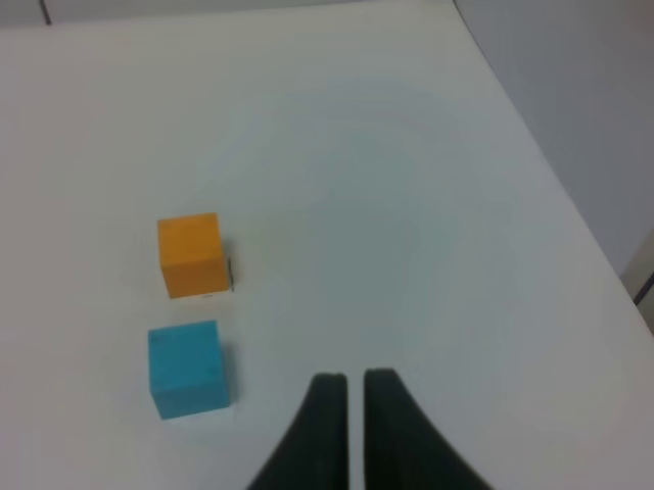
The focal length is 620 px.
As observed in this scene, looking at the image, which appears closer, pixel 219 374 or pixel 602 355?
pixel 219 374

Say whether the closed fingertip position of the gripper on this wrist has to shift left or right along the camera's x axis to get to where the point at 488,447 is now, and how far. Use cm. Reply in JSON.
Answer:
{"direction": "right", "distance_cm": 9.4}

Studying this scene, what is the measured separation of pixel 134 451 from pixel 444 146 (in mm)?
353

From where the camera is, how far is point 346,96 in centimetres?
59.4

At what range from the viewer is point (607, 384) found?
0.408 metres

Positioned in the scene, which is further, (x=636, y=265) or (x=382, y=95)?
(x=382, y=95)

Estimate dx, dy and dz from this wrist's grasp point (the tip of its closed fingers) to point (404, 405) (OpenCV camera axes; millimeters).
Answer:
(10, -4, -20)

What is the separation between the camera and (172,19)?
66.7cm

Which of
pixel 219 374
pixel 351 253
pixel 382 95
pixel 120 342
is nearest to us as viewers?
pixel 219 374

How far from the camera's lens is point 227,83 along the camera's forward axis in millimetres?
600

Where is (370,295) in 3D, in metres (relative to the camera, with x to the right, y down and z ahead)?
(0.030, 0.036, 0.447)

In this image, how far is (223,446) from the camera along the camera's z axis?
372 millimetres

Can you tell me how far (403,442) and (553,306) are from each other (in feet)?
1.272

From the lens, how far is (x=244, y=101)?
0.584 meters

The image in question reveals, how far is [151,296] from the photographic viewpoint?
1.439 ft

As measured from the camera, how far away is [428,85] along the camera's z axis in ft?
2.006

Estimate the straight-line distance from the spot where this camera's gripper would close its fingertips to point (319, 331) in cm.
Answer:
30.7

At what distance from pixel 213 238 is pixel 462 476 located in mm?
356

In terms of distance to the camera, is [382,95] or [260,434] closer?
[260,434]

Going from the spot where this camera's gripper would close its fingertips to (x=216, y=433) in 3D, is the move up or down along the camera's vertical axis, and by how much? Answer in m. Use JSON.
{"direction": "down", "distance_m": 0.083}

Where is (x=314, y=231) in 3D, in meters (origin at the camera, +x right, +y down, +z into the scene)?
(-0.012, -0.012, 0.484)

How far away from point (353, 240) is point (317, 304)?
6.6 cm

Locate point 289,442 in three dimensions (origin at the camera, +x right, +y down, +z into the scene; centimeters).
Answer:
(-0.6, 2.8, 9.0)

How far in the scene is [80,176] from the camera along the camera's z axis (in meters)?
0.511

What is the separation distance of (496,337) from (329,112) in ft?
0.869

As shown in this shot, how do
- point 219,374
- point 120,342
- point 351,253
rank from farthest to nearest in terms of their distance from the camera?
point 351,253 → point 120,342 → point 219,374

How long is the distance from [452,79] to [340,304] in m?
0.296
